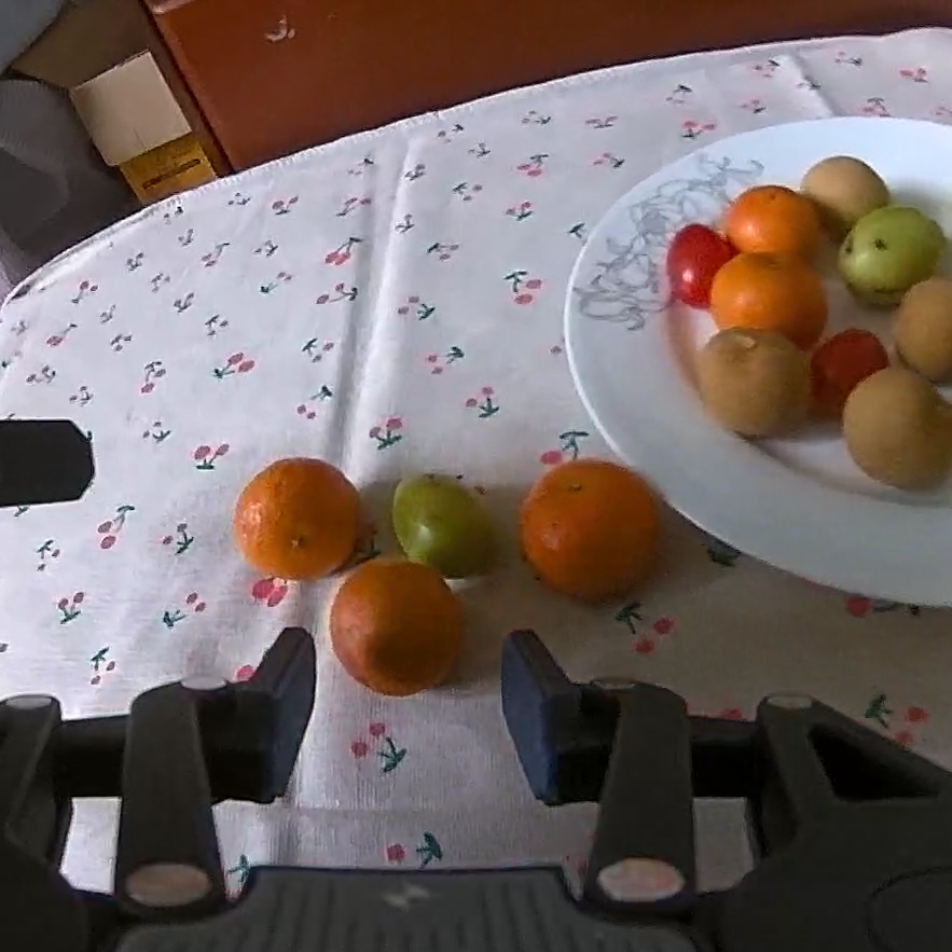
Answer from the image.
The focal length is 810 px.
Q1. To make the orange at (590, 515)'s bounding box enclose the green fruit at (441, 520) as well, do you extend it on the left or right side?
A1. left

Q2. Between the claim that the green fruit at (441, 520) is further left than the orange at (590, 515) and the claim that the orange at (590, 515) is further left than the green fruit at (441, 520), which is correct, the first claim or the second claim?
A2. the first claim

